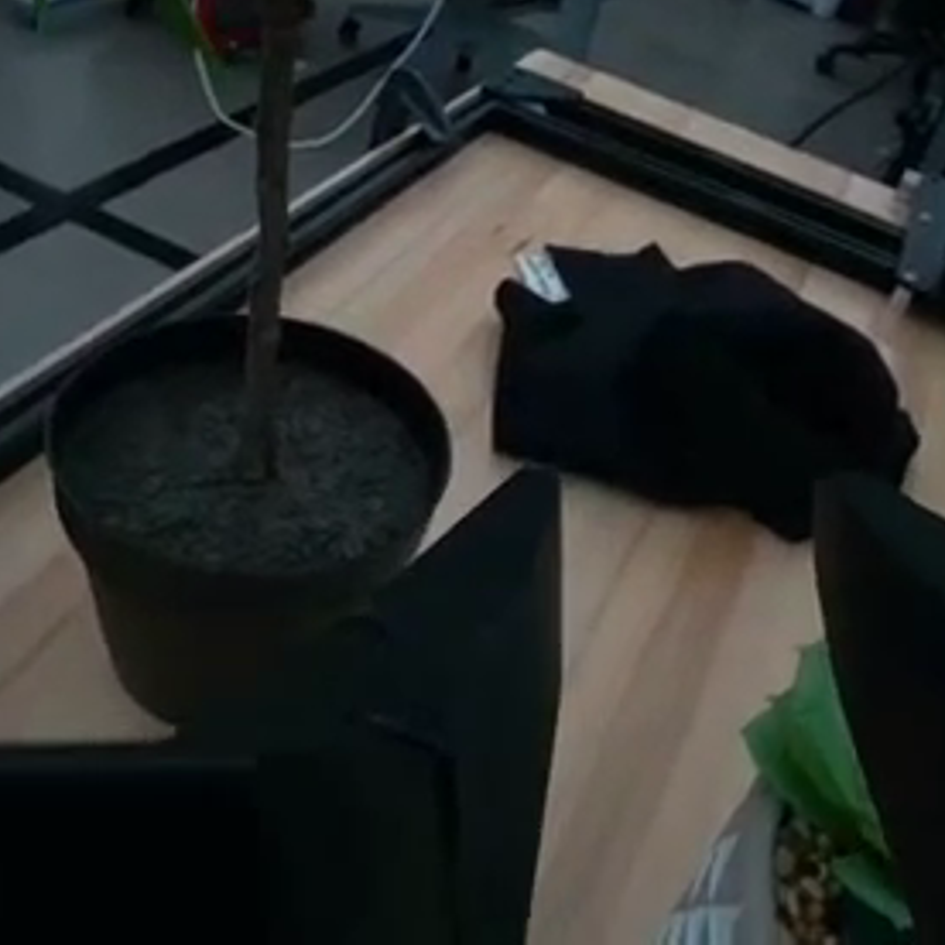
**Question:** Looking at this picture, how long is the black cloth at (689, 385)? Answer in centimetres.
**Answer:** 21.7 centimetres

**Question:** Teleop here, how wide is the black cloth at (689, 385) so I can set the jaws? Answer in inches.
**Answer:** 4.8 inches

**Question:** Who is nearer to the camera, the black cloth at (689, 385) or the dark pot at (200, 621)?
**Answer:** the dark pot

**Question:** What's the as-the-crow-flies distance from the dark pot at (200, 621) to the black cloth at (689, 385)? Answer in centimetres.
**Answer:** 25.7 centimetres

